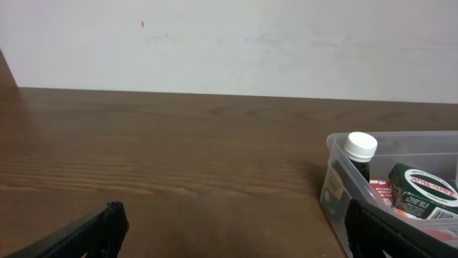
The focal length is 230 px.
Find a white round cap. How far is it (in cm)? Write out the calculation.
Pixel: (360, 147)
Opposite edges: (355, 161), (364, 133)
Span in the image = √((364 - 355)² + (161 - 133)²) = 29 px
Physical span ≈ 3.2 cm
Depth = focal length · physical span / span in the image = 230 · 3.2 / 29 = 25.4 cm
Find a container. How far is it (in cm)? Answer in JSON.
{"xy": [425, 150], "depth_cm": 31.0}
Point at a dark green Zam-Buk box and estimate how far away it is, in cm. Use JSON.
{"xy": [425, 196], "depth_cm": 24.7}
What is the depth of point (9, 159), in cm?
36.3
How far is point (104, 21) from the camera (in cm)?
52.1
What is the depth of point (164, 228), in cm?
27.4
